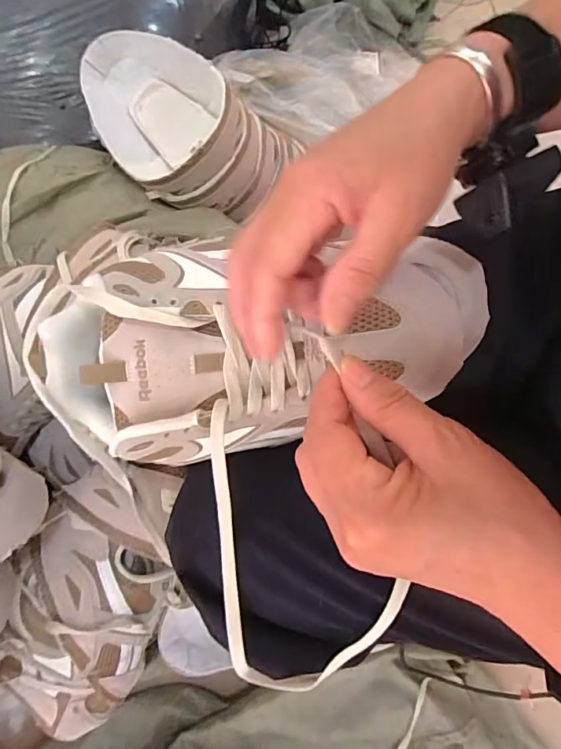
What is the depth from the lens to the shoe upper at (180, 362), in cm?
28.3
